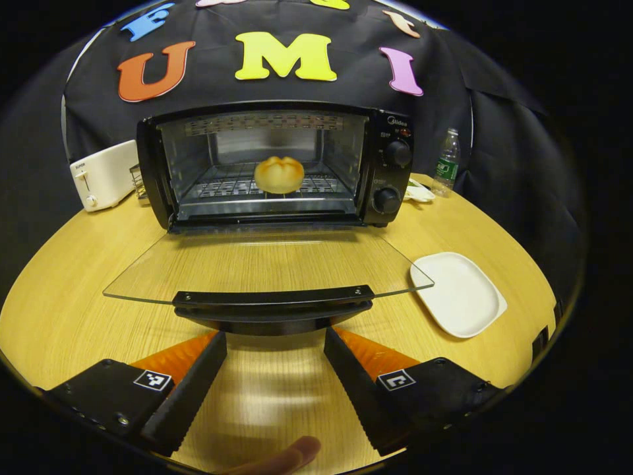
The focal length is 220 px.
closer one? the oven at (391, 176) / the spot at pixel (294, 376)
A. the spot at pixel (294, 376)
B. the oven at (391, 176)
A

From the viewpoint of this shot, is the spot at pixel (322, 270) under 40cm away?
A. Yes
B. No
A

How far away from the viewer does the spot at pixel (395, 277) sit?
A. 6.4cm
B. 22.1cm
C. 41.0cm
D. 11.9cm
B

Is the spot at pixel (278, 240) nearer than 18cm to the camera or not?
A. Yes
B. No
B

What's the distance to the spot at pixel (322, 97) from the camera position?
A. 51.3cm
B. 7.3cm
C. 14.0cm
D. 26.8cm
A

I'm trying to tell which is farther from the camera, the spot at pixel (177, 325) or the spot at pixel (252, 384).
A. the spot at pixel (177, 325)
B. the spot at pixel (252, 384)
A

What's the distance between the oven at (391, 176) and the spot at pixel (294, 376)?
A. 11.8cm
B. 25.2cm
B

